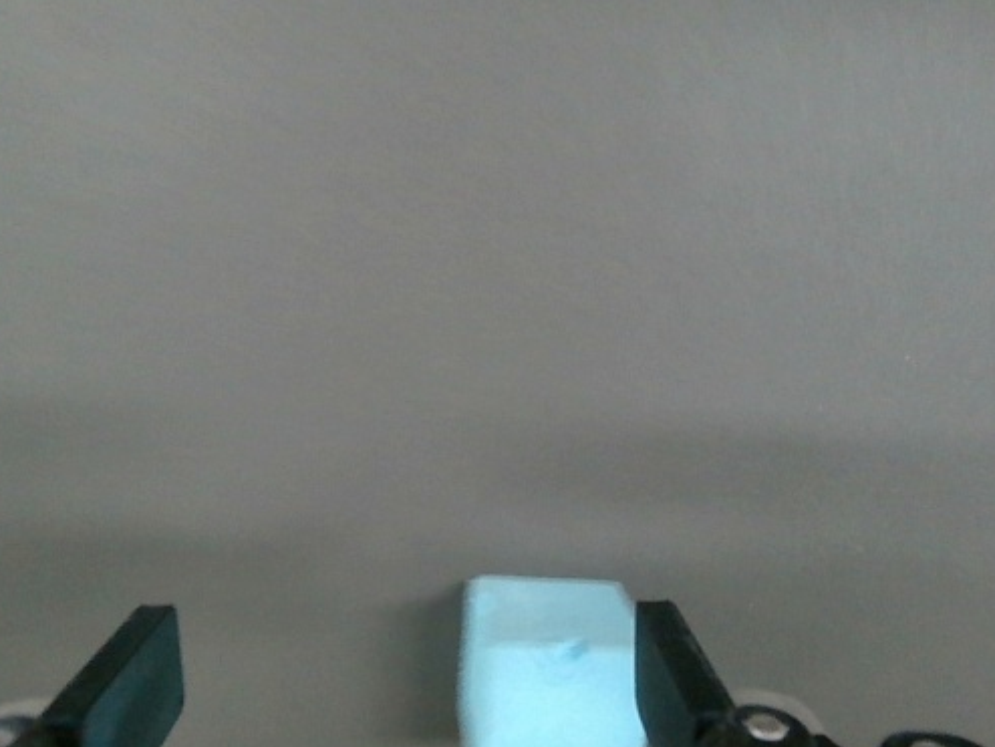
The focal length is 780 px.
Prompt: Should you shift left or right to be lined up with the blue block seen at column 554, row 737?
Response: right

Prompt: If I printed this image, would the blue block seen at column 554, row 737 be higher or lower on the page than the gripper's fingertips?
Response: lower

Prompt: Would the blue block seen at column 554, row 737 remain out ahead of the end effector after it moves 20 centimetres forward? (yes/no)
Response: no

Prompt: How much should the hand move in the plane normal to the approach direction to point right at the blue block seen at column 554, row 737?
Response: right by 4.4 centimetres, down by 8.4 centimetres

